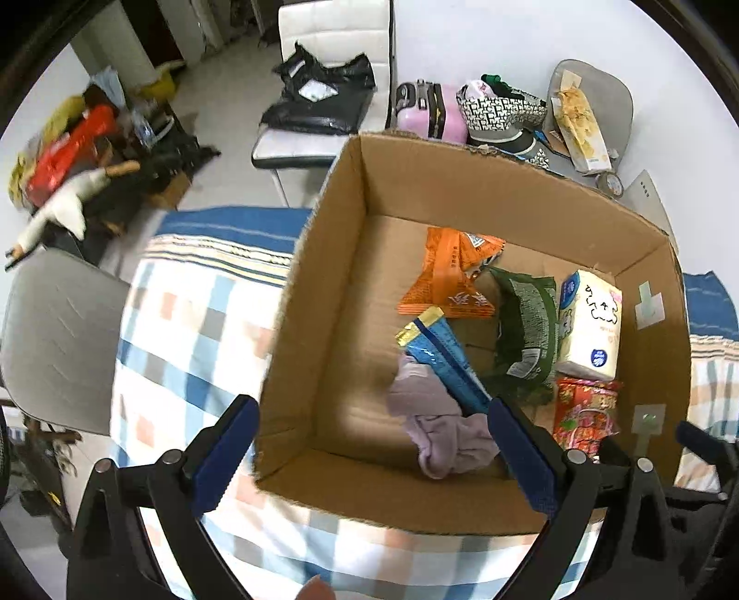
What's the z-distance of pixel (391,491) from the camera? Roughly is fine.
approximately 16 cm
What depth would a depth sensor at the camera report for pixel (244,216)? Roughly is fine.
approximately 31 cm
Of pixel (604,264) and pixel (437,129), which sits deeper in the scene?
pixel (437,129)
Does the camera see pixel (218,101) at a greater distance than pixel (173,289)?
yes
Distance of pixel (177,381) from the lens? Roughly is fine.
approximately 24 cm
